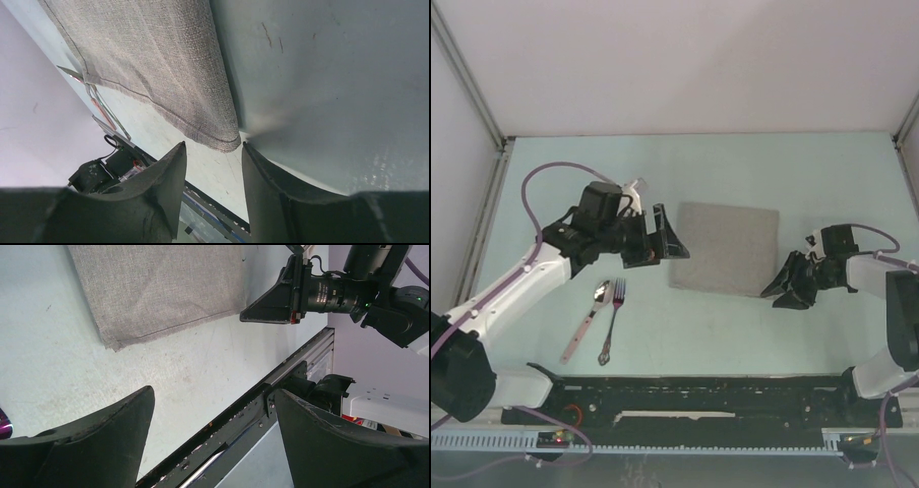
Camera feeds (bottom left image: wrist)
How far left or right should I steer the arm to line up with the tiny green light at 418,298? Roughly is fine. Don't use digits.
right by twenty-eight centimetres
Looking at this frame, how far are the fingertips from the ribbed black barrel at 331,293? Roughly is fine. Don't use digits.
twenty-eight centimetres
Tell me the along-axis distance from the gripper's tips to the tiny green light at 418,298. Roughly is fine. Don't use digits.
eighteen centimetres
